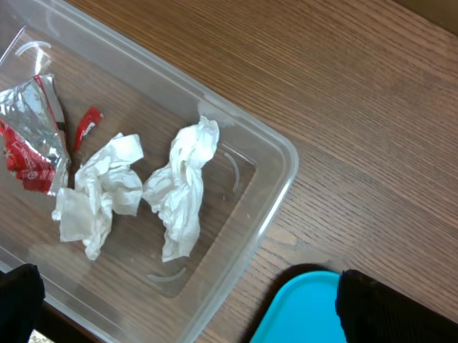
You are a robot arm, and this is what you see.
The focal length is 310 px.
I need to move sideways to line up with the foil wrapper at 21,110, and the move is 17.0 centimeters to the left.
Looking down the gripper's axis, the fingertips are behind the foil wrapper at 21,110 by 23.4 centimeters.
